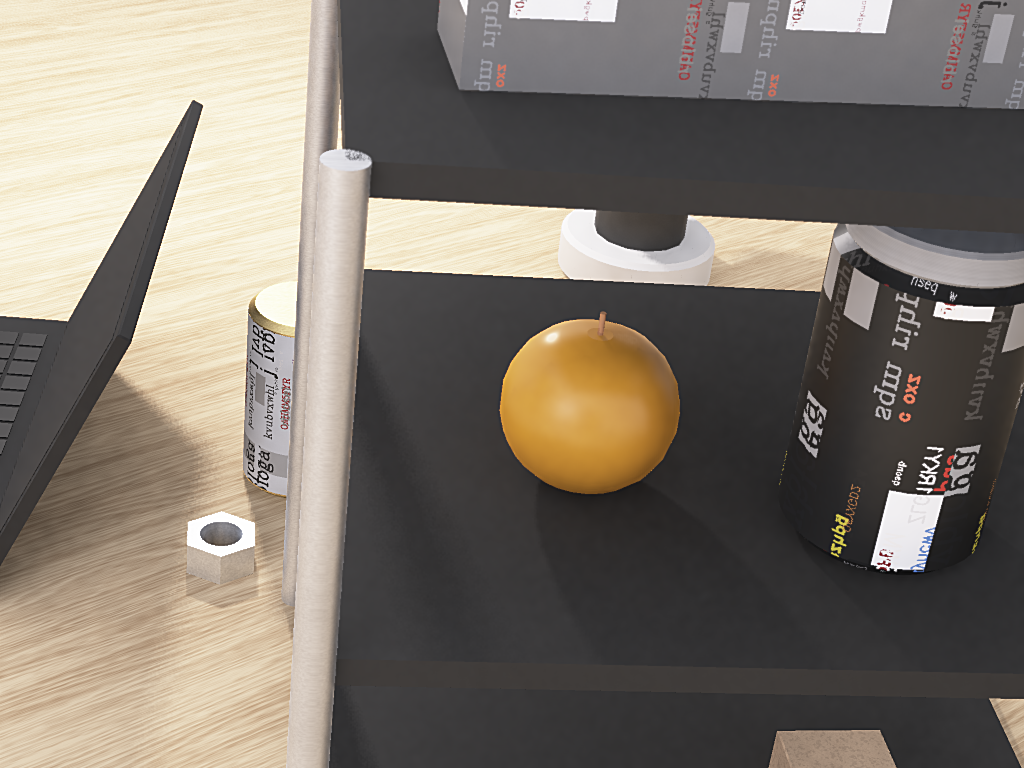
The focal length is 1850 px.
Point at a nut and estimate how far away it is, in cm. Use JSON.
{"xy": [220, 548], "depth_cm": 106.2}
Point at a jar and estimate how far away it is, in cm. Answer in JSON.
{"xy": [906, 396], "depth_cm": 72.3}
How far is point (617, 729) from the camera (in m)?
0.975
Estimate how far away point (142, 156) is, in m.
1.552
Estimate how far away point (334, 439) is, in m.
0.628
